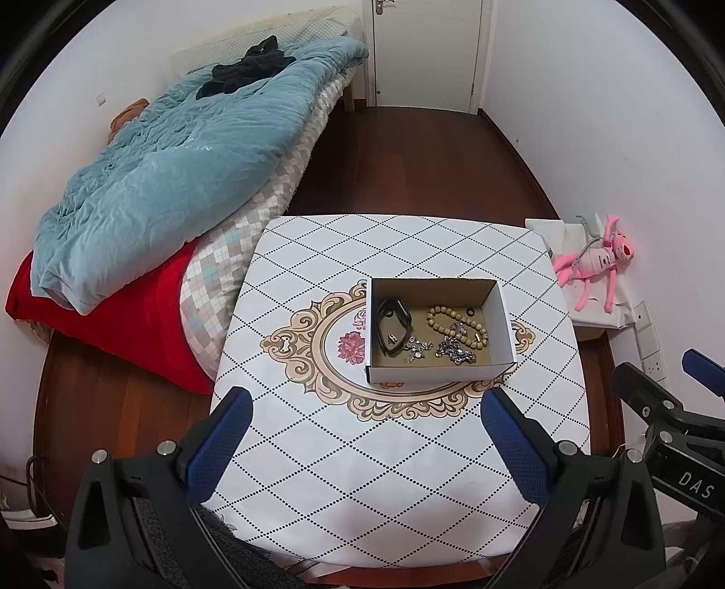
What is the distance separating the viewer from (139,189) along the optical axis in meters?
0.341

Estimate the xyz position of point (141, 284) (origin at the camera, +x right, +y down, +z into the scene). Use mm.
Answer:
(-397, -42, 377)

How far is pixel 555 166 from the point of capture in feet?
3.209

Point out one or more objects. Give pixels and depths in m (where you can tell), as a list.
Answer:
- blue duvet [172, 159]: 0.384 m
- table [363, 476]: 0.294 m
- open cardboard box [503, 313]: 0.324 m
- pink plush toy [598, 263]: 0.658 m
- beige bead bracelet [458, 329]
- door [426, 50]

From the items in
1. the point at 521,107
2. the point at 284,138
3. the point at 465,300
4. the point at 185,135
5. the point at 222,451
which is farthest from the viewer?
the point at 521,107

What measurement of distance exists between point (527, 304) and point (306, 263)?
14.84 inches

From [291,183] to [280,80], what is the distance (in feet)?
1.756

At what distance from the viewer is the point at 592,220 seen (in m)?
0.755

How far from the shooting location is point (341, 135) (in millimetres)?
1554

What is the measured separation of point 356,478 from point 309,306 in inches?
9.95

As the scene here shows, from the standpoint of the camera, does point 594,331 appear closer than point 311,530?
No

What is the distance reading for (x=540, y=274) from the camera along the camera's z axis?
0.432 meters

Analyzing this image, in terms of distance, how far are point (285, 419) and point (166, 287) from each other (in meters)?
0.294

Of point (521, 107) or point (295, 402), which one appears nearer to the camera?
point (295, 402)

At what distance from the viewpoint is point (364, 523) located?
26.2cm

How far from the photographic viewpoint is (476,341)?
37.3cm

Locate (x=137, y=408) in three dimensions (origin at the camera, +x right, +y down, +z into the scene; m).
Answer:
(-0.848, 0.375, 0.729)

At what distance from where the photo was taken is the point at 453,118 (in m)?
1.747
